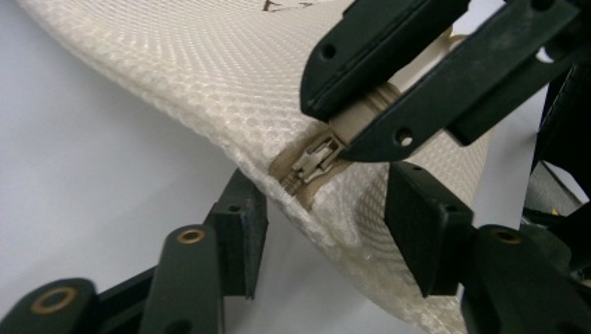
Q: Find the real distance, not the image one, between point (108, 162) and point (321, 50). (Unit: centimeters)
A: 10.3 centimeters.
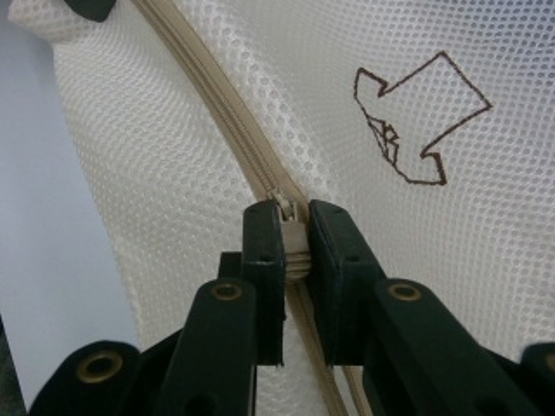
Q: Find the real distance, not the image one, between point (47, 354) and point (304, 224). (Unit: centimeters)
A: 13.6 centimeters.
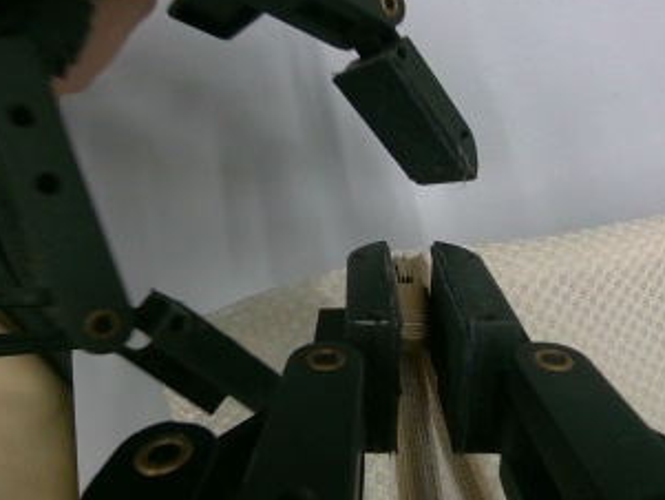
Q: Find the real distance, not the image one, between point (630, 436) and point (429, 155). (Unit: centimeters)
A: 9.7 centimeters.
